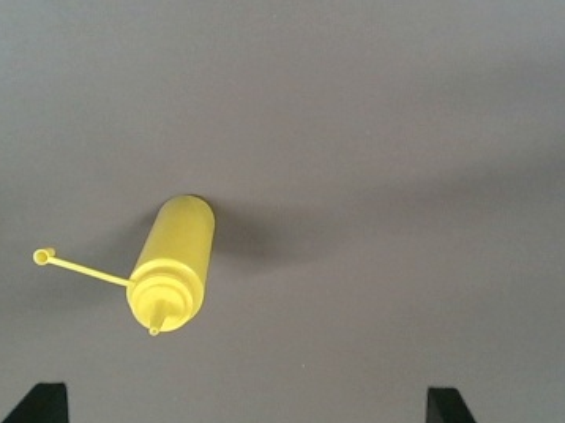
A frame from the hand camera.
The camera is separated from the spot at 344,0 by 46 cm.
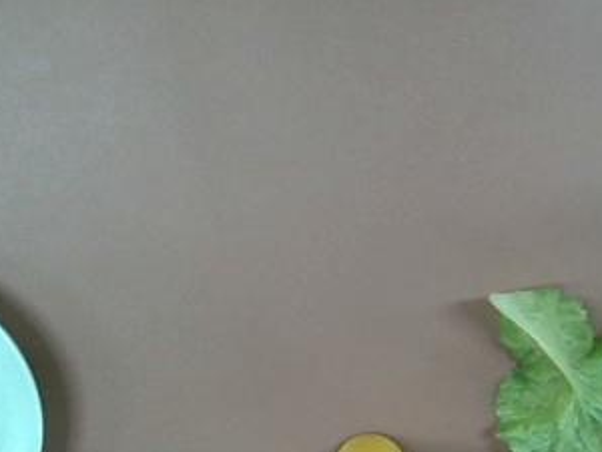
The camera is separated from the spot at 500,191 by 49 cm.
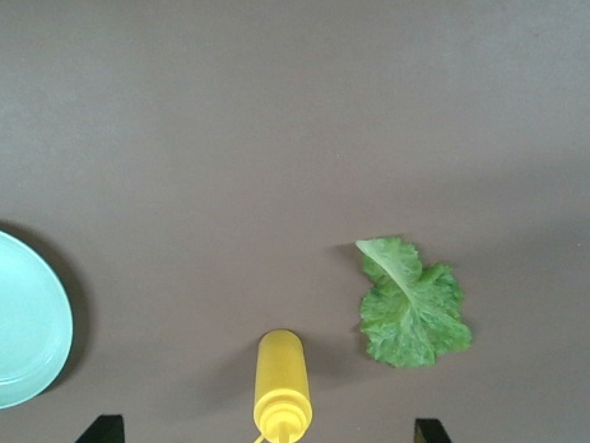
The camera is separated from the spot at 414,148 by 50 cm.
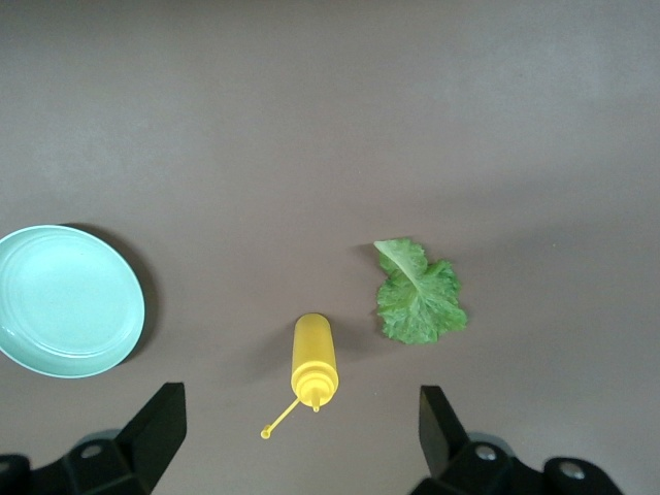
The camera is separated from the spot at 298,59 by 46 cm.
